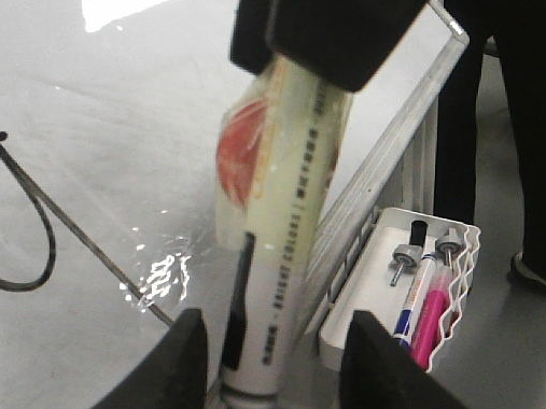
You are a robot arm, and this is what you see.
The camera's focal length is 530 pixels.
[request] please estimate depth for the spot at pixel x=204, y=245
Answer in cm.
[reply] 23.0 centimetres
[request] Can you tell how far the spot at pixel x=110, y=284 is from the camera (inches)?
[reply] 7.7 inches
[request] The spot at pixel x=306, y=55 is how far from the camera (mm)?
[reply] 101 millimetres
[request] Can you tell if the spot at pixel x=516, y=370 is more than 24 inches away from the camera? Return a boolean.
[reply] true
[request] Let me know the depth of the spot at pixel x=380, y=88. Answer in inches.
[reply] 16.0 inches
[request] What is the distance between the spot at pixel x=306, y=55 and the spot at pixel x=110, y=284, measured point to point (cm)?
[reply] 12.8 centimetres
